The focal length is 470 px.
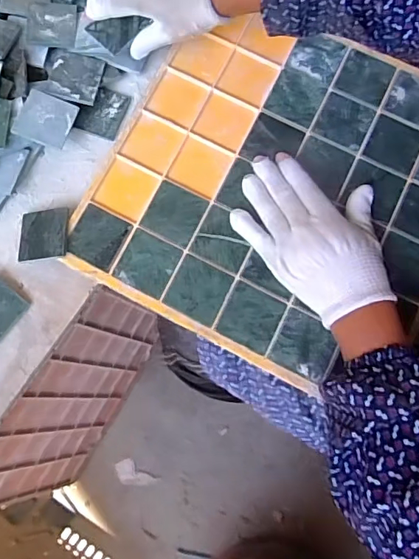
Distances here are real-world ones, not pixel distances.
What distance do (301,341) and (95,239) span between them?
0.208 metres

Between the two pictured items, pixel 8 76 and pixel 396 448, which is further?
pixel 8 76

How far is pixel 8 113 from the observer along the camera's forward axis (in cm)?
42.5

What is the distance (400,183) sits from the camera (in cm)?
44.4

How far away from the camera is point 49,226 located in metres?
0.435

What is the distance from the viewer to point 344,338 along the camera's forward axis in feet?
1.293

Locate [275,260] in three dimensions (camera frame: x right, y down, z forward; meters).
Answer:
(0.057, -0.019, 0.417)

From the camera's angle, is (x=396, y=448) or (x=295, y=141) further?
(x=295, y=141)

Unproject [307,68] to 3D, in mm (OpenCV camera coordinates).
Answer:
(98, -210, 446)

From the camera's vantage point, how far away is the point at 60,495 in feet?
2.910

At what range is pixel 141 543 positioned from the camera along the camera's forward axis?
2.860 ft

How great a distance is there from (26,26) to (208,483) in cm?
77.6

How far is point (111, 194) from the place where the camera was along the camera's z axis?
0.440 meters

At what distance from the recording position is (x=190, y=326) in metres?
0.440

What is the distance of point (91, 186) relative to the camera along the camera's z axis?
1.447 ft

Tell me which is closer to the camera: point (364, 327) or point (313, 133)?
point (364, 327)

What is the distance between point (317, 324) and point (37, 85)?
34.8 cm

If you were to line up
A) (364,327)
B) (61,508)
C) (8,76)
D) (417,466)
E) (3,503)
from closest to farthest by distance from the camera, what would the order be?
1. (417,466)
2. (364,327)
3. (8,76)
4. (3,503)
5. (61,508)

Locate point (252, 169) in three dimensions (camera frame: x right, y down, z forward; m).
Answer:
(0.040, -0.104, 0.435)

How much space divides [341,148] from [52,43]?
0.993 feet

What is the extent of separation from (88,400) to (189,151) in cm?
49.4

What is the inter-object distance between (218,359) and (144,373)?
1.503 ft

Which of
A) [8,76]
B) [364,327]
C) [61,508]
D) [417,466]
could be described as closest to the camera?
[417,466]
